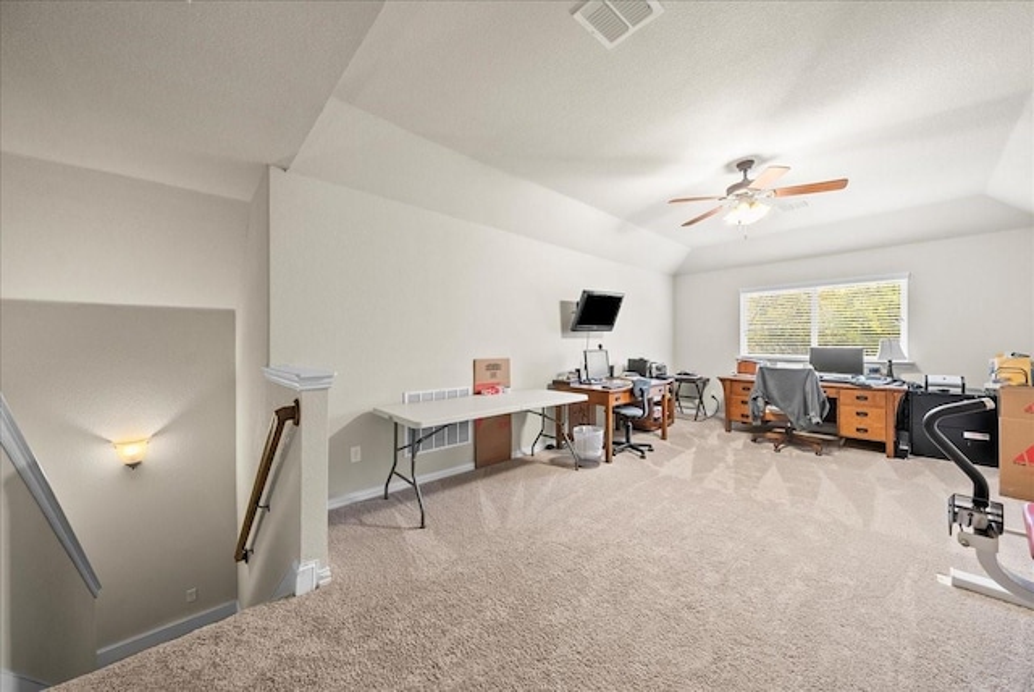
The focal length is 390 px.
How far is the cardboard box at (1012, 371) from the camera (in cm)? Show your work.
Edges: (991, 369), (1033, 369)
True size ~ 38.2 cm
Size in the image = 1033 - 991 = 42 px
Distance from the camera = focal length * true size / size in the image = 390 * 38.2 / 42 = 354.7 cm
